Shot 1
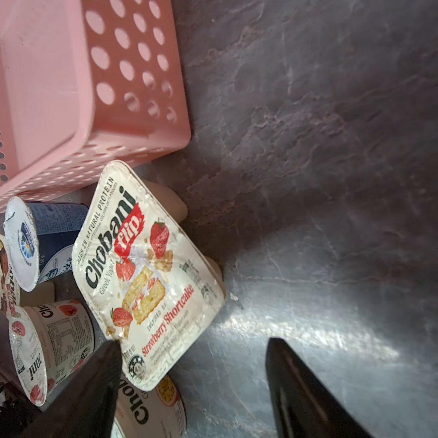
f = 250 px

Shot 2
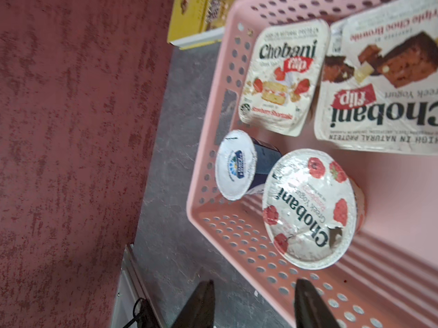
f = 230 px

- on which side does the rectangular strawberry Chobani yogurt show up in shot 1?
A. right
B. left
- B
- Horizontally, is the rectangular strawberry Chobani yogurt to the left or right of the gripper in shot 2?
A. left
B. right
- B
